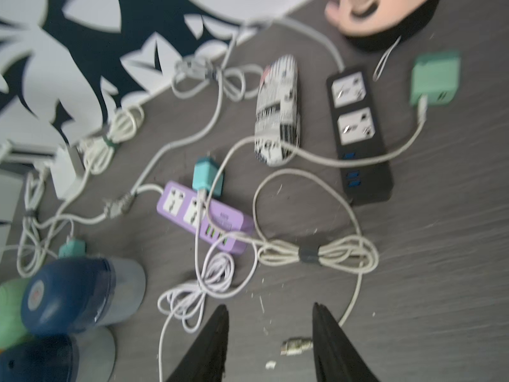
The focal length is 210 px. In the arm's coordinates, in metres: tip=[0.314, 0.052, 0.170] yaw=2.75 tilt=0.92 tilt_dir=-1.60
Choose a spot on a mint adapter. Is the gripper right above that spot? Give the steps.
Mint adapter: pixel (436, 79)
Spot straight below the gripper: (338, 297)
Gap right in the image ≈ 0.128 m
Gap up in the image ≈ 0.203 m
Image right, in the arm's axes = (cos(yaw), sin(yaw)) = (cos(2.75), sin(2.75)) = (-0.924, 0.382)
Image up, in the arm's axes = (-sin(yaw), cos(yaw)) = (-0.382, -0.924)
Move = gap right * image right + gap up * image up = 0.128 * (-0.924, 0.382) + 0.203 * (-0.382, -0.924) = (-0.196, -0.139) m
Goal = tip + move = (0.314, 0.052) + (-0.196, -0.139) = (0.118, -0.087) m
Distance to move = sqrt((-0.196)^2 + (-0.139)^2) = 0.240 m
Lined up (within 0.02 m)? 0.240 >= 0.02, so no
